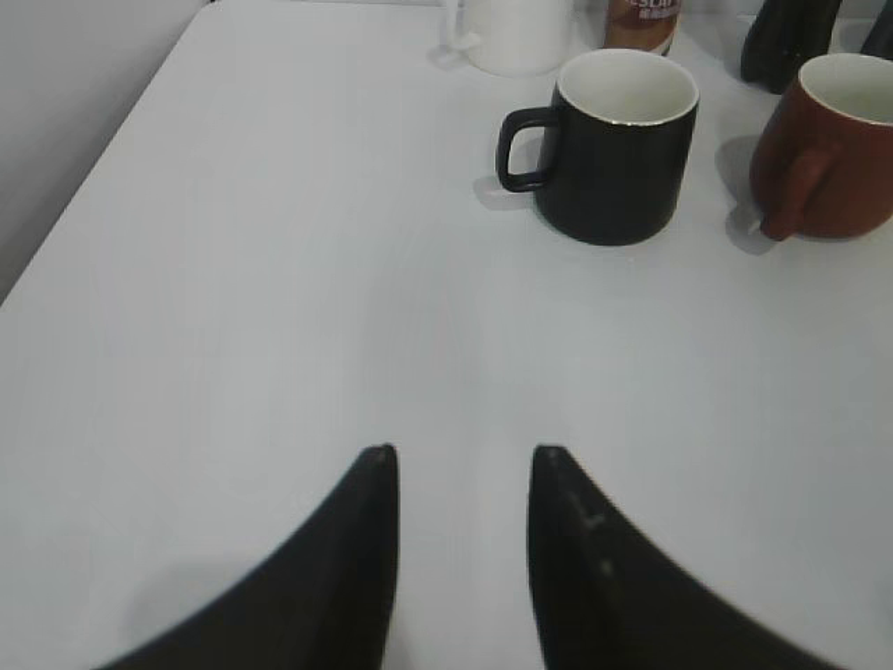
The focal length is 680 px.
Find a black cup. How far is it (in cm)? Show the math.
Position in the image: (617, 144)
Endpoints: (571, 238), (617, 48)
Apparent size = √((617 − 571)² + (238 − 48)²) = 195 px
Real size ≈ 11.5 cm
Depth = focal length × real size ÷ apparent size = 680 × 11.5 ÷ 195 = 40.1 cm
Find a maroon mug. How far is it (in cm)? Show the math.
Position in the image: (833, 144)
Endpoints: (821, 56), (821, 237)
Apparent size = 237 − 56 = 181 px
Real size ≈ 10.9 cm
Depth = focal length × real size ÷ apparent size = 680 × 10.9 ÷ 181 = 41.0 cm
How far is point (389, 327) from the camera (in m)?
0.377
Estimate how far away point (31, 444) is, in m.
0.326
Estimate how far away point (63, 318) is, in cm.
37.9
